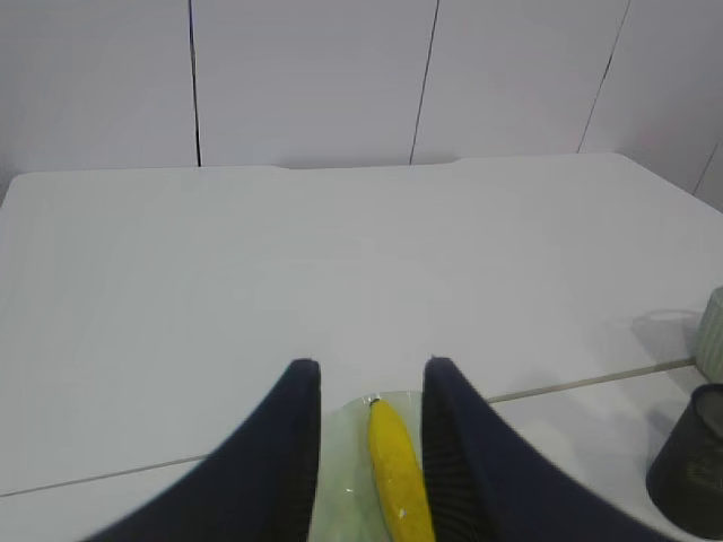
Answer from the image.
The distance from the camera to pixel x=663, y=290 comes out to 0.80 metres.
The distance from the camera to pixel x=593, y=85 comes out to 1.14 metres.
The depth of pixel x=22, y=96 is 0.83 metres.
As the crow flies, pixel x=593, y=85 to pixel x=22, y=96 is 1.03 metres.
The distance between the lens and pixel x=480, y=117 is 1.10 metres.
Out of pixel x=9, y=376 and pixel x=314, y=157, the one further from the camera is pixel x=314, y=157.
The Euclidean distance from pixel x=9, y=376 to pixel x=314, y=157 measures 0.63 metres.
